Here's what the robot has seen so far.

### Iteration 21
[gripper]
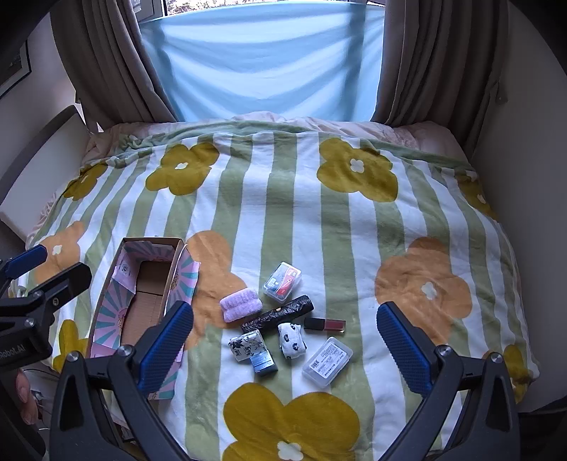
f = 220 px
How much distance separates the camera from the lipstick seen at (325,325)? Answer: Approx. 39.9 cm
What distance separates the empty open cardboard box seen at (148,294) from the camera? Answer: Approx. 43.0 cm

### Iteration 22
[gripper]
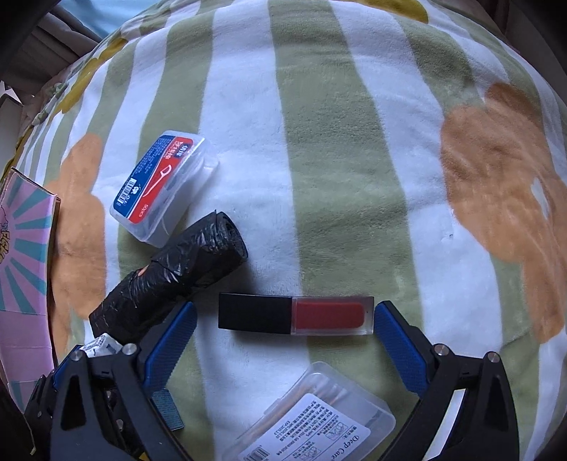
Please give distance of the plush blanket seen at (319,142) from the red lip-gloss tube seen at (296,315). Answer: Approx. 11.1 cm
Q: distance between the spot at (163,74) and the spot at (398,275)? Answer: Approx. 31.1 cm
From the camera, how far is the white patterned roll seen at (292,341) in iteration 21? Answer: Approx. 36.5 cm

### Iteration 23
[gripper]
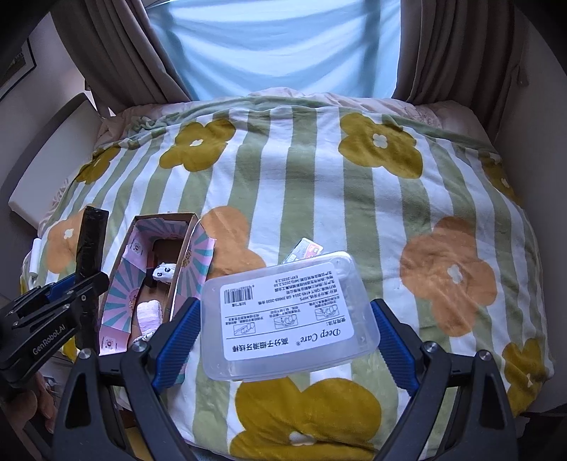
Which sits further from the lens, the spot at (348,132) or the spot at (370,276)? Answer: The spot at (348,132)
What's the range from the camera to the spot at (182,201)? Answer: Approx. 51.9 cm
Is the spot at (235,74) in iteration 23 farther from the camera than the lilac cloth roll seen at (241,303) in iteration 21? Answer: Yep
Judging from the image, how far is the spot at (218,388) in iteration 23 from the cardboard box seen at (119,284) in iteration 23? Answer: Approx. 28.9 cm
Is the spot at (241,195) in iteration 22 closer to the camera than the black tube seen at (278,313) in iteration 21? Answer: Yep
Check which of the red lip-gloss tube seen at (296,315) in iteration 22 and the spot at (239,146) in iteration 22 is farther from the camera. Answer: The spot at (239,146) in iteration 22
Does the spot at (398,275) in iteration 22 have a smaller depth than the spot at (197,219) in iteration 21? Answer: Yep
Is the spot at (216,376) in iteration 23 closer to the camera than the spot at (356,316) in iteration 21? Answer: Yep
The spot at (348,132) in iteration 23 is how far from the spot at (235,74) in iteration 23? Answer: Approx. 71.3 cm
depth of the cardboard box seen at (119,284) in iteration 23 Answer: Approx. 35.2 cm
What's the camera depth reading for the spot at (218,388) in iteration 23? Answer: Approx. 31.6 cm
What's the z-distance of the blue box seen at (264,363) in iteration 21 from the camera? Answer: Approx. 34.2 cm
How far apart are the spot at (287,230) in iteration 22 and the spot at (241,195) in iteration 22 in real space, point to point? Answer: Approx. 3.7 cm
